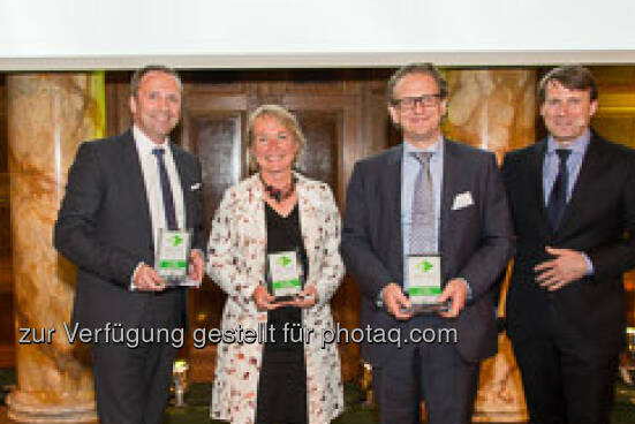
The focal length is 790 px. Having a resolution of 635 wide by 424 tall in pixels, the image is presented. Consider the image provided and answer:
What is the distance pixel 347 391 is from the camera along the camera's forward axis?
470 cm

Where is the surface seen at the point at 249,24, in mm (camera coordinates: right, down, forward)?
(-273, -740, 3150)

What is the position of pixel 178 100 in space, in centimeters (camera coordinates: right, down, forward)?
(-43, -34, 244)

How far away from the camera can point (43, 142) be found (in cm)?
400

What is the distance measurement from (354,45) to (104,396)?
1672 mm

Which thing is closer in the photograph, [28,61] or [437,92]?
[437,92]

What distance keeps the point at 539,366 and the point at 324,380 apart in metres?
0.69

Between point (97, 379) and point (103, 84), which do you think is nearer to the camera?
point (97, 379)

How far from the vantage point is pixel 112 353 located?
7.50 feet

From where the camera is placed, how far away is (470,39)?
3.20 meters

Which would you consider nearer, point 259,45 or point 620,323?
point 620,323

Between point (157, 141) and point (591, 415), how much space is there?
1578 mm

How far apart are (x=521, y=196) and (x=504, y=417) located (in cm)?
192

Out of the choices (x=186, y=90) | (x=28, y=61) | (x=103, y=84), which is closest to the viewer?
(x=28, y=61)

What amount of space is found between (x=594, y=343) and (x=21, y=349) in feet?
9.52

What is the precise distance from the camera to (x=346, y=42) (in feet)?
10.4

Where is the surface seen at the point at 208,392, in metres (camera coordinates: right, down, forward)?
(-0.67, 1.11, 4.77)

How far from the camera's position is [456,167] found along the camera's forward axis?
96.5 inches

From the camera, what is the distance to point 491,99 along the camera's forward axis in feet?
13.5

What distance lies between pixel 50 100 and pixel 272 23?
147cm

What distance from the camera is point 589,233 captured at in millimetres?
2479

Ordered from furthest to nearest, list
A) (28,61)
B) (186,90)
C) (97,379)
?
(186,90)
(28,61)
(97,379)

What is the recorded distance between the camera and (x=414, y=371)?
96.5 inches
